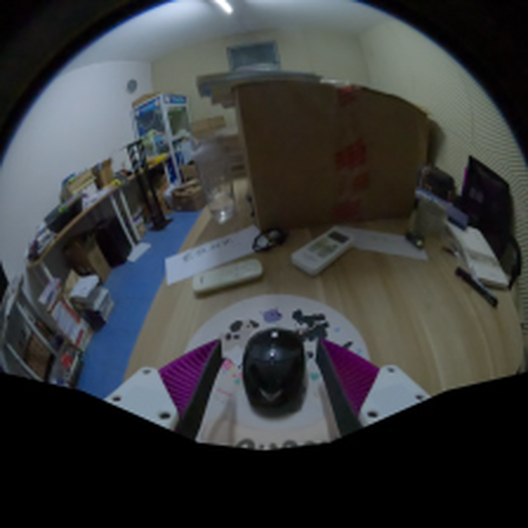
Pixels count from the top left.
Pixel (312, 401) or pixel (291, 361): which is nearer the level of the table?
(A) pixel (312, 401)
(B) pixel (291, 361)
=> A
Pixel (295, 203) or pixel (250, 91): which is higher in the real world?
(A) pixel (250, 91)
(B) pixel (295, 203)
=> A
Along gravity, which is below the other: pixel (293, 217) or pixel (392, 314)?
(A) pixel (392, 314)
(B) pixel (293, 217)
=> A
